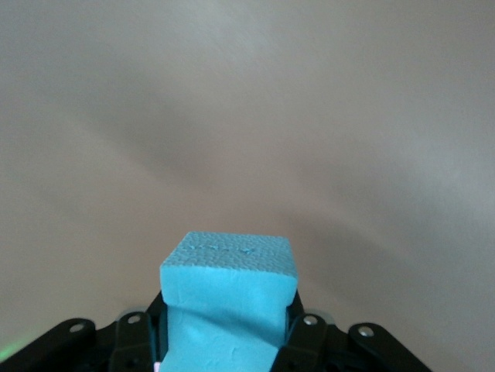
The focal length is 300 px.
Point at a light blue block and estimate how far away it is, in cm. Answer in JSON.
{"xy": [229, 284], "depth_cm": 12.2}
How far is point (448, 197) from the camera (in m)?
0.327
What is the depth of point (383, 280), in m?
0.367
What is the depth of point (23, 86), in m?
0.371
